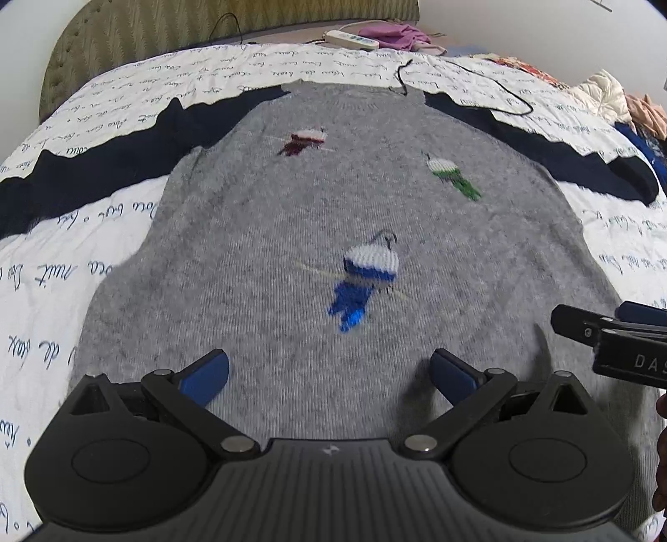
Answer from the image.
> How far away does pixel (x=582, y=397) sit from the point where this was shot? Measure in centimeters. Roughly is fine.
The depth is 6 centimeters.
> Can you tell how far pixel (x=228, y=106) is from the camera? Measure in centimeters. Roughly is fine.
It's about 32 centimeters away.
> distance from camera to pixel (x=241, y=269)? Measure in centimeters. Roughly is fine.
Roughly 18 centimeters from the viewpoint.
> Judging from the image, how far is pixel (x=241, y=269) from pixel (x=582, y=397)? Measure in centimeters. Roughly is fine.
18 centimeters
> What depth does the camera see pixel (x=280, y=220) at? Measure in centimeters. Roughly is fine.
Roughly 21 centimeters.
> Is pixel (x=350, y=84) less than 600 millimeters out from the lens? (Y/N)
Y
